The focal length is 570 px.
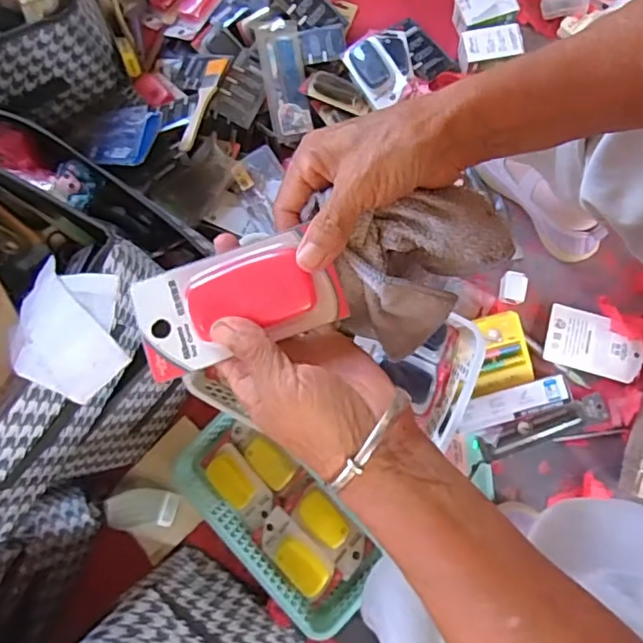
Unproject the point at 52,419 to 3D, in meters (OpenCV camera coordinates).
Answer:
(-0.222, 0.075, 0.525)

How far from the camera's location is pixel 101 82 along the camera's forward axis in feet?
2.531

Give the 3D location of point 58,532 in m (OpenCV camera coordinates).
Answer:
(-0.292, 0.227, 0.732)

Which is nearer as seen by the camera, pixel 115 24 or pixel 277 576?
pixel 277 576

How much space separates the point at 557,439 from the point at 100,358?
55.2 centimetres

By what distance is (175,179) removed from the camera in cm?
73.9

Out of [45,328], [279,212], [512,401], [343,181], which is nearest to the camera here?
[343,181]

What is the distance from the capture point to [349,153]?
0.284 meters

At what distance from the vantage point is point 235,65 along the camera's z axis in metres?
0.738

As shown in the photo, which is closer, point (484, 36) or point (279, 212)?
point (279, 212)

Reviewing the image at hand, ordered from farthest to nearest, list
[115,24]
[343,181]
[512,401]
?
[115,24] > [512,401] > [343,181]

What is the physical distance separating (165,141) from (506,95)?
22.36 inches

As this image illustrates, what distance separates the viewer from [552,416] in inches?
27.97

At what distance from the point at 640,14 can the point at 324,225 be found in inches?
7.86

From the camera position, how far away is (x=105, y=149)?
74.6 cm

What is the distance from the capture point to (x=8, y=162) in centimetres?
70.9

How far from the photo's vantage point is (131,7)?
79.4 centimetres

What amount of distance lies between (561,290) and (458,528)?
541mm

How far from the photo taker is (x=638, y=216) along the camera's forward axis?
1.173 feet

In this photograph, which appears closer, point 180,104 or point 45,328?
point 45,328

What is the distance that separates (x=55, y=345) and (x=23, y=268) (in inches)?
8.75

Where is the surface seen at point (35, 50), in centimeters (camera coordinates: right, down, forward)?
(-34.9, -33.8, 68.9)

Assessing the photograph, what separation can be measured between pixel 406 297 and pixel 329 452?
9.0cm
